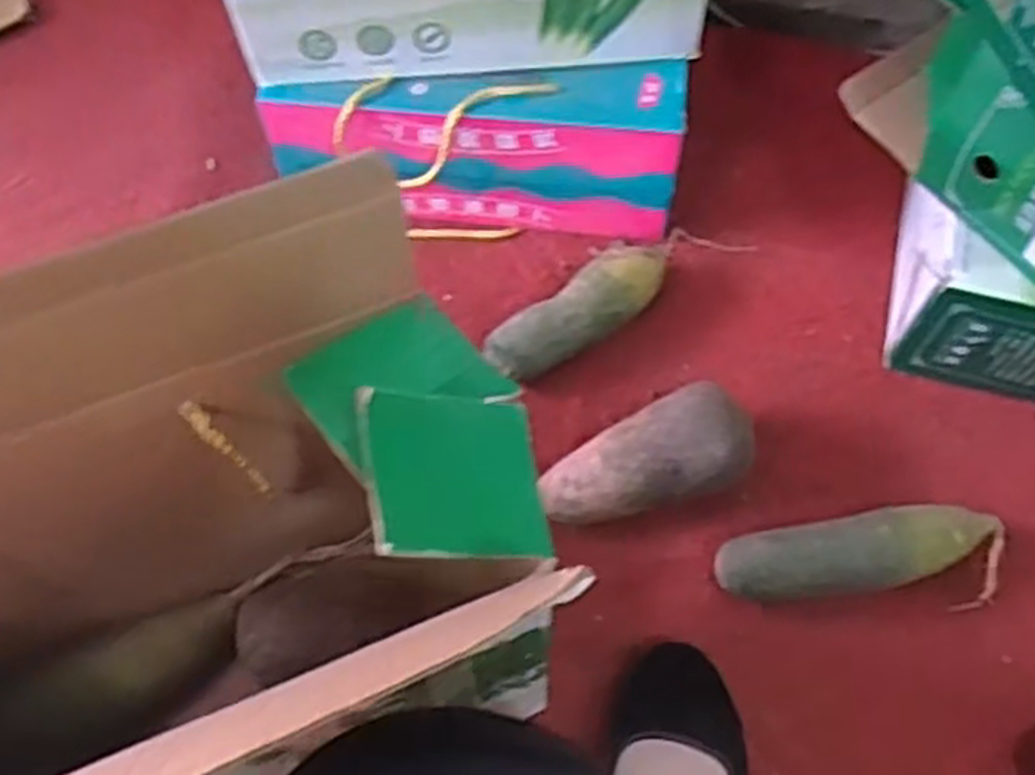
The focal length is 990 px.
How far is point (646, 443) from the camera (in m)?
0.696
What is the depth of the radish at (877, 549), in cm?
70.4
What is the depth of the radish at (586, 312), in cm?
79.7
